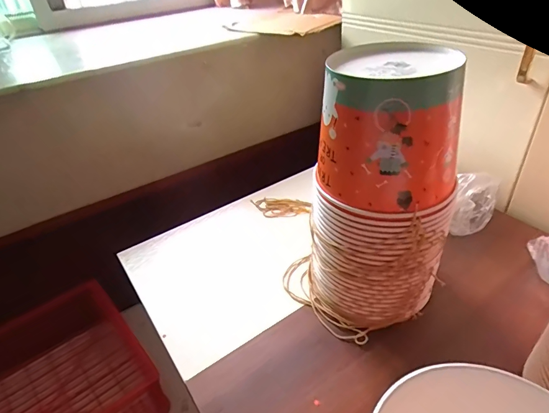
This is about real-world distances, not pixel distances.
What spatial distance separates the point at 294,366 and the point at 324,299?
99 millimetres

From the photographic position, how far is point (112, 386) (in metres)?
0.88

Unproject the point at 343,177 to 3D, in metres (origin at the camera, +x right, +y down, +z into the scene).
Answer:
(0.073, -0.031, 0.388)

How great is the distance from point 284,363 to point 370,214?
0.20 meters

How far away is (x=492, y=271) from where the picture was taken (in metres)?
0.53

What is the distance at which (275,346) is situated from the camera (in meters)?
0.45

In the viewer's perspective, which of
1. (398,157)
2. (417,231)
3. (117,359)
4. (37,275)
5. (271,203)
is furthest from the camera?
(117,359)

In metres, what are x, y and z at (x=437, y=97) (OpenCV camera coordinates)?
(0.154, -0.102, 0.347)

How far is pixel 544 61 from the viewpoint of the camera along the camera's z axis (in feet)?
1.77

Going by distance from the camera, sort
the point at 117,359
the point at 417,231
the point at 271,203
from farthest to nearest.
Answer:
1. the point at 117,359
2. the point at 271,203
3. the point at 417,231

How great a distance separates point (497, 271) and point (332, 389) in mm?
303

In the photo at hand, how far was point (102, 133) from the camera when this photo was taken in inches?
41.89

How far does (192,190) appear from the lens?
1000 mm

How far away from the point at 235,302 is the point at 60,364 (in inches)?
19.48

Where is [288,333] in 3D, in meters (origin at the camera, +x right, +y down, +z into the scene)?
(0.018, 0.161, 0.468)

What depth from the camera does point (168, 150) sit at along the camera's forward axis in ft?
4.30

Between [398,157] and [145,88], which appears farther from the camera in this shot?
[145,88]

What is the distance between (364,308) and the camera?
464 mm

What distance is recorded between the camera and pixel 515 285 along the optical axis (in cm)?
50.4

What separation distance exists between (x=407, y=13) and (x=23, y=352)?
48.38 inches

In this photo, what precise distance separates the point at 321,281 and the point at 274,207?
0.24 meters

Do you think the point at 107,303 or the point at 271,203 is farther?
the point at 107,303

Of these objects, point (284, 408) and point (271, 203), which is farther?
point (271, 203)
